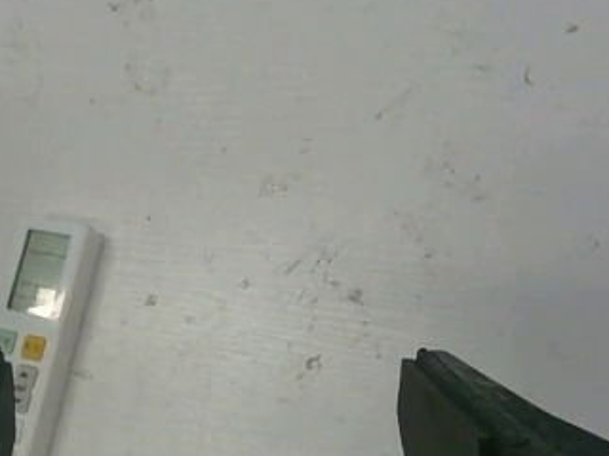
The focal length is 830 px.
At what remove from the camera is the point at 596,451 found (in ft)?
0.32

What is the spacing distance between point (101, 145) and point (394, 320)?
161mm

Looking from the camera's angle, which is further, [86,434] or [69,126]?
[69,126]

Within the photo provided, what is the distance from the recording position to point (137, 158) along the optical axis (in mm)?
386

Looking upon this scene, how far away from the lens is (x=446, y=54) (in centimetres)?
38.1

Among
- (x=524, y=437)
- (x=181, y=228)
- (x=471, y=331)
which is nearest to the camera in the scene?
(x=524, y=437)

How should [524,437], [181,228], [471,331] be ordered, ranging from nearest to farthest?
[524,437], [471,331], [181,228]

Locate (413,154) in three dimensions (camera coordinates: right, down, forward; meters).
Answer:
(0.047, -0.032, 0.370)

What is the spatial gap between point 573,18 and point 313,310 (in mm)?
172

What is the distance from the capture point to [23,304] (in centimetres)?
35.9

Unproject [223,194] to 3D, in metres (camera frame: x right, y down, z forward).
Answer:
(-0.038, -0.015, 0.376)

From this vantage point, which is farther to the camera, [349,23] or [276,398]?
[349,23]

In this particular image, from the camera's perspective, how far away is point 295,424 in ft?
1.13

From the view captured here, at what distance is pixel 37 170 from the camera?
1.285 feet

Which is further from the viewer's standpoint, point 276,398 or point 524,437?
point 276,398

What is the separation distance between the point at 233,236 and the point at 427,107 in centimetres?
10.3

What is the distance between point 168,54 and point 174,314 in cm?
12.8

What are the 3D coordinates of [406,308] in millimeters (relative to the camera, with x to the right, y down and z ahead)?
(42, 34, 352)

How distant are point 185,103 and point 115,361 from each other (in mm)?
126

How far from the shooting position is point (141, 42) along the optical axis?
15.87 inches

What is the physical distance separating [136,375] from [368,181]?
133mm

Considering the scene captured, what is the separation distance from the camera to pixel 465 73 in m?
0.38

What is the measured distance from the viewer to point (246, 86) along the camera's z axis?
0.39 meters
